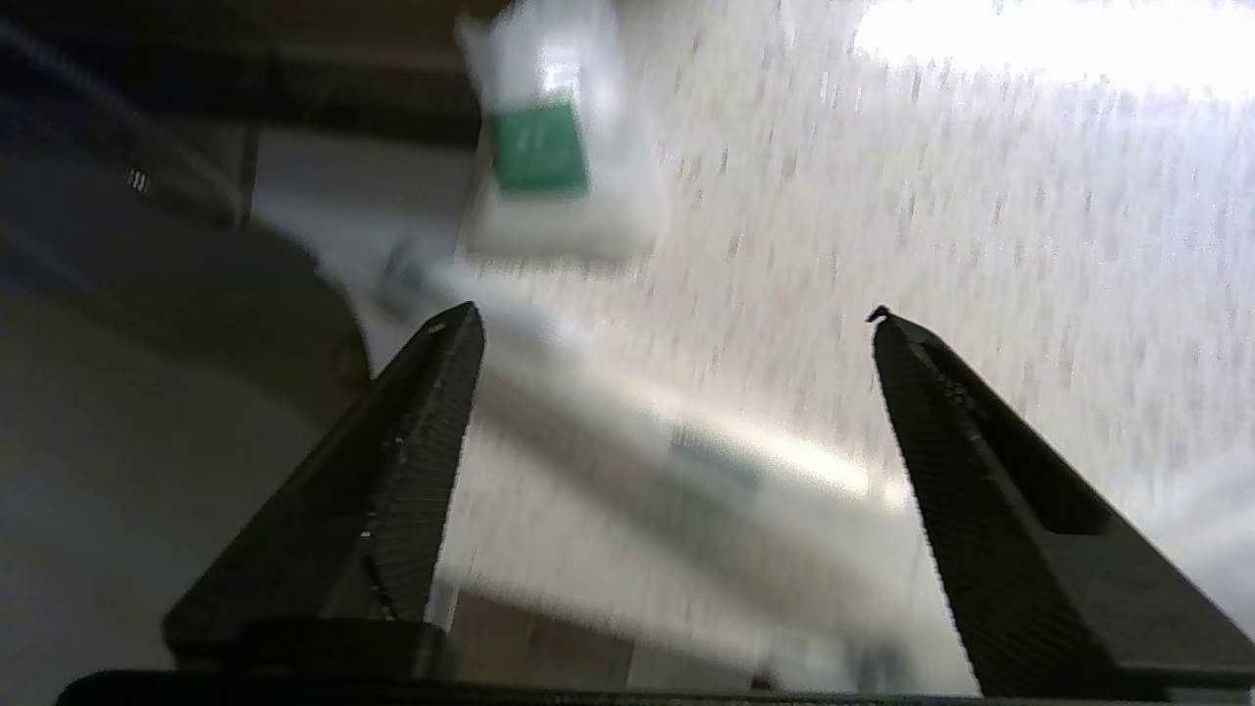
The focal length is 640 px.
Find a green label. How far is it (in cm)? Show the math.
Position in the image: (537, 165)
Edges: (494, 157), (580, 146)
Apparent size = √((580 − 494)² + (157 − 146)²) = 87 px
Real size ≈ 2.6 cm
Depth = focal length × real size ÷ apparent size = 640 × 2.6 ÷ 87 = 19.1 cm
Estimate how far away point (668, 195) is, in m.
0.209
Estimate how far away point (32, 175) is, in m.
0.663
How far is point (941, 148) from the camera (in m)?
0.192
